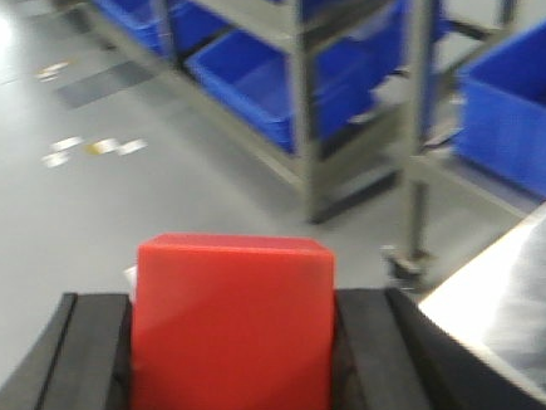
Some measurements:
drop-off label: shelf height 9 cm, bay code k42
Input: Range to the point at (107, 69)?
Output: 2.26 metres
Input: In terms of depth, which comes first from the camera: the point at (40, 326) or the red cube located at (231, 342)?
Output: The red cube located at (231, 342)
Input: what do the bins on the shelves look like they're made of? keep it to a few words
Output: plastic, it seems
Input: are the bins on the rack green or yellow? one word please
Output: blue
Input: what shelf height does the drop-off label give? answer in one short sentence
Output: the label gives a shelf height of 9 cm.
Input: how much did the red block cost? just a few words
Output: can't tell from the photo
